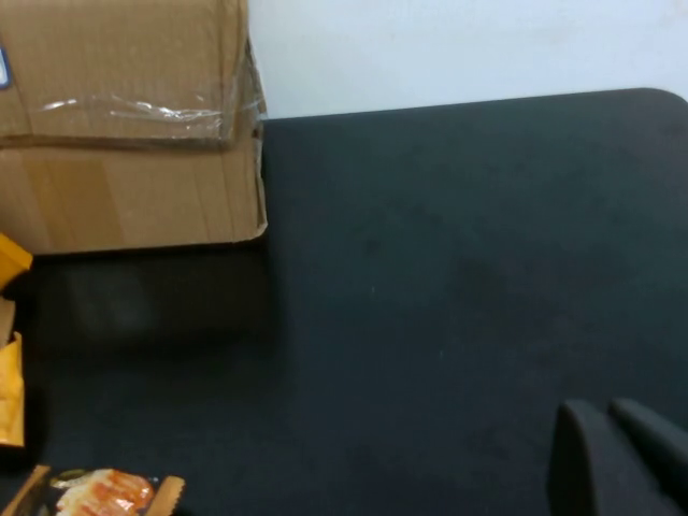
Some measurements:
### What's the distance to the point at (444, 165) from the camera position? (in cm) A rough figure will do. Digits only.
57

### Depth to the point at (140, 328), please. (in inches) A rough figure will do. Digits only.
17

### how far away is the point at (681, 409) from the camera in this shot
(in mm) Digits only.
379

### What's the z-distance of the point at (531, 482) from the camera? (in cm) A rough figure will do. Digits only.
35

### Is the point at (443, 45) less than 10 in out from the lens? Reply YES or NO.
NO.

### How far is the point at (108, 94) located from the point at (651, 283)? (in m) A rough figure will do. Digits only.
0.38

